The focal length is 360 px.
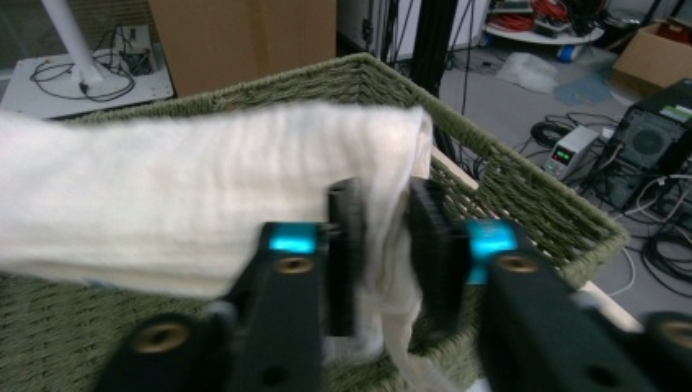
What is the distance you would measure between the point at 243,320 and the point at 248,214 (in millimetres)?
77

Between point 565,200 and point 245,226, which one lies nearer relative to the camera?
point 245,226

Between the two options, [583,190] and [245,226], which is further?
[583,190]

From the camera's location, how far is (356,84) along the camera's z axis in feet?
1.14

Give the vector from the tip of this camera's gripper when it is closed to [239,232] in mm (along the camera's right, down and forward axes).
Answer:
(-49, 7, 21)

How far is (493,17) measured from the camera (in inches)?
90.30

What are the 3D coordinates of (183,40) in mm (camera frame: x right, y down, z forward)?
(-672, -645, 1463)

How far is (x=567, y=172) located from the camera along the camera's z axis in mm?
1322

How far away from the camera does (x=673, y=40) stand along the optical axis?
1774 mm

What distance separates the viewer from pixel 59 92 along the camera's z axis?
65.66 inches

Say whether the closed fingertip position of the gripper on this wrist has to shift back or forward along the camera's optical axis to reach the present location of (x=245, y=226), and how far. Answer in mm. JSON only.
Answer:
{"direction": "forward", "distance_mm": 21}

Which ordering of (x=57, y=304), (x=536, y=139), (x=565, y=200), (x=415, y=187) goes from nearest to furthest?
(x=415, y=187)
(x=565, y=200)
(x=57, y=304)
(x=536, y=139)

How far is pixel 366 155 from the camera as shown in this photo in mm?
116

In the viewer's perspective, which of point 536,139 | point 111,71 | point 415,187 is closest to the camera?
point 415,187

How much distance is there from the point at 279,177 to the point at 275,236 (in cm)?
5.7

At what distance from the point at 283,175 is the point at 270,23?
1546mm

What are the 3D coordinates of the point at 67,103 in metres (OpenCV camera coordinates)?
(-1.268, -0.418, 1.606)

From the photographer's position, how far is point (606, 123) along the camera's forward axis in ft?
5.69

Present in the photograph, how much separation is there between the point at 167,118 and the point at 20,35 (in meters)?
2.42

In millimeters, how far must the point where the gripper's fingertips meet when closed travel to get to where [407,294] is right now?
29

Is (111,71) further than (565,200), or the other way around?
(111,71)

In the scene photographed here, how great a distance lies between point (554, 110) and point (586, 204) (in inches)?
75.76

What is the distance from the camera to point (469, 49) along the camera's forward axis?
227.7 cm

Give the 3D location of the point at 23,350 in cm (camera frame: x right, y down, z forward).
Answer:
(-22.1, 10.6, 24.3)

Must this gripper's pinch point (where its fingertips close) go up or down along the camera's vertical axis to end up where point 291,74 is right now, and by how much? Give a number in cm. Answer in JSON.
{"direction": "up", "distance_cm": 11.1}

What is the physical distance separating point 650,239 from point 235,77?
1.73 metres

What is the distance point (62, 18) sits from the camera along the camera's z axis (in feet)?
4.91
